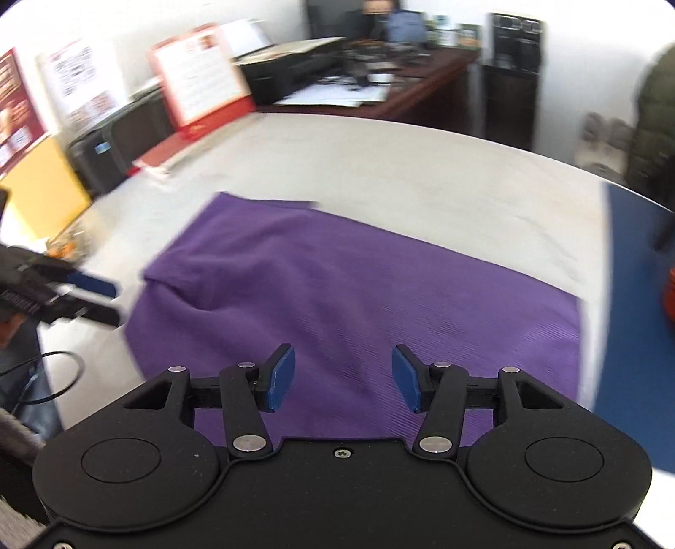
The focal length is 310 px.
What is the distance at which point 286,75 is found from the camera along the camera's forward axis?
0.78 m

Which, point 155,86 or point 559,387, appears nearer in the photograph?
point 559,387

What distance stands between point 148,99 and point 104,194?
0.862 feet

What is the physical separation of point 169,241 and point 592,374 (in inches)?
20.78

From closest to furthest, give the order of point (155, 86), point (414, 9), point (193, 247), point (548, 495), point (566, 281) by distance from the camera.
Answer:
point (548, 495)
point (566, 281)
point (193, 247)
point (155, 86)
point (414, 9)

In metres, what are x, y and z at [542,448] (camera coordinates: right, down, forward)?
(0.041, 0.035, 0.047)

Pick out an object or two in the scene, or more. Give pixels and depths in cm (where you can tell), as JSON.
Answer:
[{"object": "red-framed calendar", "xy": [198, 83], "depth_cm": 53.8}, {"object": "blue mat", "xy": [633, 316]}, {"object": "towel", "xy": [359, 296], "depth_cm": 28.6}]

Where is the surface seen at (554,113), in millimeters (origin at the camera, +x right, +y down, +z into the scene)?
(1228, -930, 1325)

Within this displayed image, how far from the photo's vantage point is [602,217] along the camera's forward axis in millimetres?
297

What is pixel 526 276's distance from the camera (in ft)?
0.88

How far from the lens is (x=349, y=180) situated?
16.66 inches

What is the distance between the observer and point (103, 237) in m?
0.48

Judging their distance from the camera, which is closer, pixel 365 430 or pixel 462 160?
pixel 365 430

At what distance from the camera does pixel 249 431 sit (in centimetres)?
5.9

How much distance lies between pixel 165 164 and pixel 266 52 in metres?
0.59

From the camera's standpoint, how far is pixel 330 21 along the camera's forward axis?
1141 millimetres

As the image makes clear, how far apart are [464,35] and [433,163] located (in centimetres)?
148.9

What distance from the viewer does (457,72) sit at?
104.6cm
